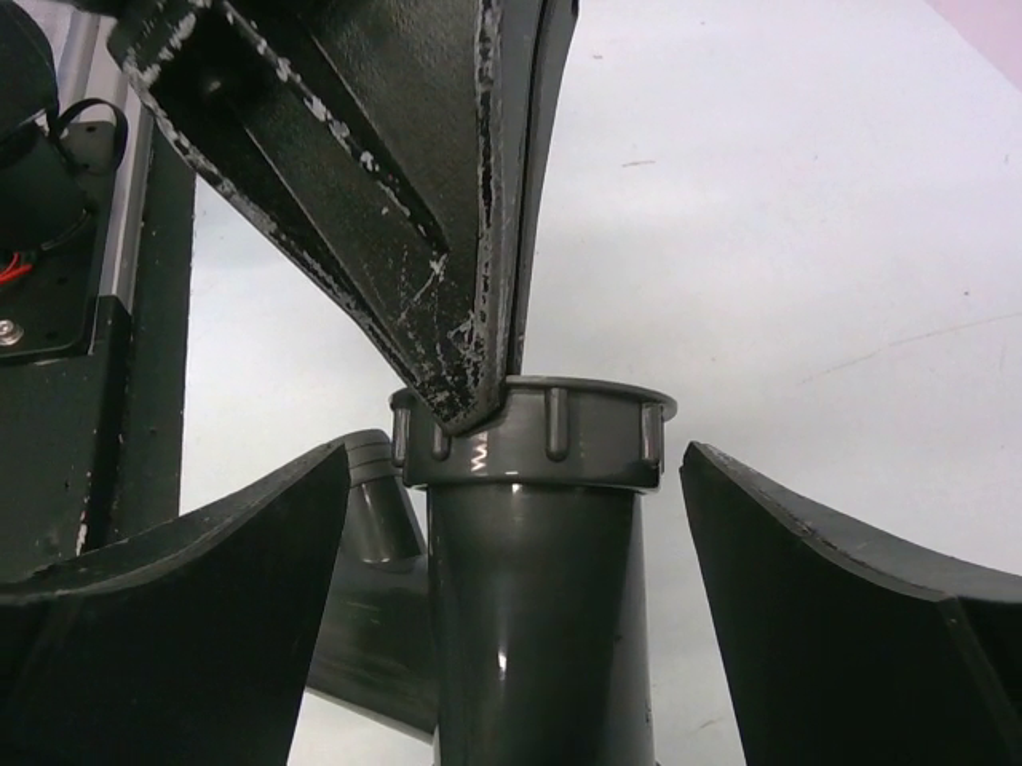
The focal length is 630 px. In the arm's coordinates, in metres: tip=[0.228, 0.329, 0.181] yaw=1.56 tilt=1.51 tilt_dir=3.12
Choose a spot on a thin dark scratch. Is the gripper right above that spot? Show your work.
Thin dark scratch: pixel (874, 355)
Going straight down, the gripper lands at: (513, 457)
Gap right in the image ≈ 0.237 m
Gap up in the image ≈ 0.167 m
Image right, in the arm's axes = (cos(yaw), sin(yaw)) = (cos(1.56), sin(1.56)) = (0.011, 1.000)
Image up, in the arm's axes = (-sin(yaw), cos(yaw)) = (-1.000, 0.011)
Move = gap right · image right + gap up · image up = 0.237 · (0.011, 1.000) + 0.167 · (-1.000, 0.011) = (-0.164, 0.239) m
Target = tip + move = (0.228, 0.329) + (-0.164, 0.239) = (0.064, 0.568) m
Length of the move = √((-0.164)² + 0.239²) = 0.290 m
Lined up (within 0.02 m)? 0.290 ≥ 0.02, so no
